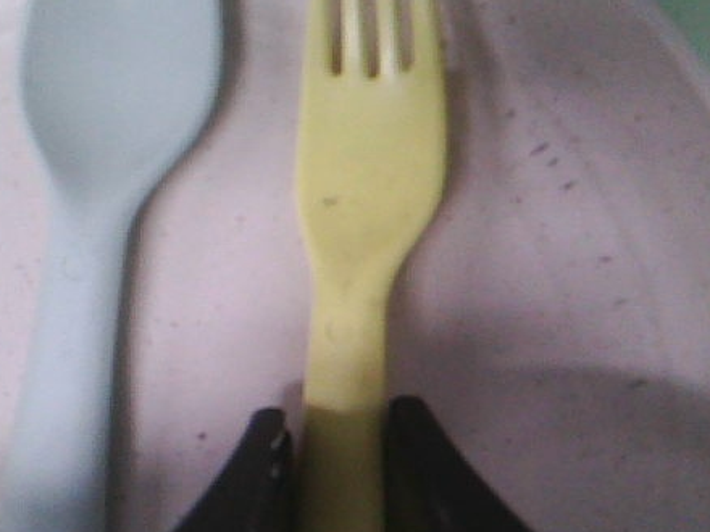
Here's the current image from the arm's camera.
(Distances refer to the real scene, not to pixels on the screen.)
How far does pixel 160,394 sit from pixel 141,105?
4.7 centimeters
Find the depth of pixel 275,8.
13.4 centimeters
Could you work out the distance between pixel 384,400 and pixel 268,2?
6.9 centimeters
